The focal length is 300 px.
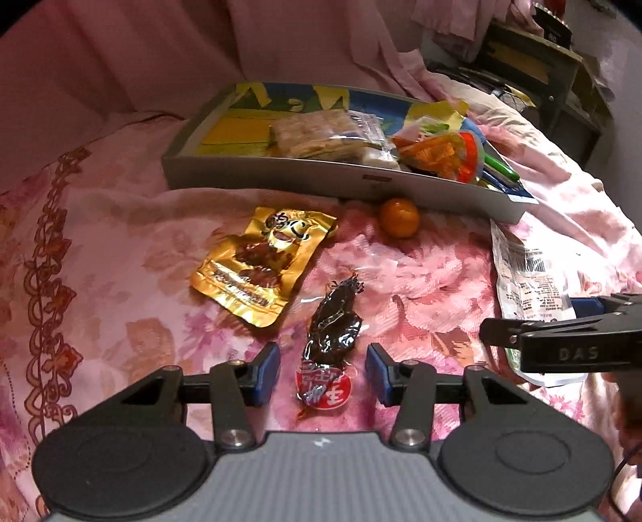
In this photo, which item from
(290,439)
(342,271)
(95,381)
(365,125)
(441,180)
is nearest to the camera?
(290,439)

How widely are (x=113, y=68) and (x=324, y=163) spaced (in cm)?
40.2

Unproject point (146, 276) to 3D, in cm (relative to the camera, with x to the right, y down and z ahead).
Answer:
(-12.3, -0.2, 18.2)

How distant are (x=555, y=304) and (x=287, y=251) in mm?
242

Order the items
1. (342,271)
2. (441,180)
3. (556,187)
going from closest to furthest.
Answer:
(342,271) < (441,180) < (556,187)

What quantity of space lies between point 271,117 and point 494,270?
33.4cm

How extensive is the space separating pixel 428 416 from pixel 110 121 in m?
0.528

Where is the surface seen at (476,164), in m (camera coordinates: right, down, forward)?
(0.145, -0.109, 0.240)

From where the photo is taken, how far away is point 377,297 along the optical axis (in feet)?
0.658

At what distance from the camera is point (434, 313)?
20.1cm

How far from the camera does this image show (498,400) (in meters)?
0.076

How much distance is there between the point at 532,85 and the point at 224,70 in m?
0.816

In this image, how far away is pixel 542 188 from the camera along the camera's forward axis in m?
0.347

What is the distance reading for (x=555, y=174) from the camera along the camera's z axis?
0.339 metres

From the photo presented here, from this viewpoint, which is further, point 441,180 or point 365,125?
point 365,125

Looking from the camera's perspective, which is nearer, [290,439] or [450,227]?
[290,439]

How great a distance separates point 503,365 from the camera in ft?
0.587

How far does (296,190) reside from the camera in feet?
0.806

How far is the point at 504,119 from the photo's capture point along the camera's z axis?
1.295 ft

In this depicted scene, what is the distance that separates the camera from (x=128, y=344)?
5.93 inches

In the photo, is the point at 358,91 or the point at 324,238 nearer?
the point at 324,238

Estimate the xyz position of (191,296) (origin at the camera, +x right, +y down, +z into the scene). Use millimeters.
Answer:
(-85, 11, 180)

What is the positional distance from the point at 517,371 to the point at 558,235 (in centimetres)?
24.5
